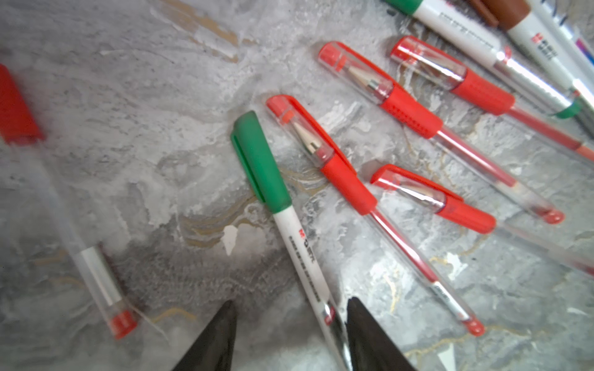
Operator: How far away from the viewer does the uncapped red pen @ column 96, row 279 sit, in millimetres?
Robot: Approximately 90 millimetres.
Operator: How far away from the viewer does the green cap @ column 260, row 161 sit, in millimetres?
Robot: Approximately 90 millimetres.
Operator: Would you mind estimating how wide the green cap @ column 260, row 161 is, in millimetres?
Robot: Best guess: 15 millimetres.
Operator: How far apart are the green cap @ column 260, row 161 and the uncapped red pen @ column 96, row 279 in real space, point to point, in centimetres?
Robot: About 8.6 centimetres.
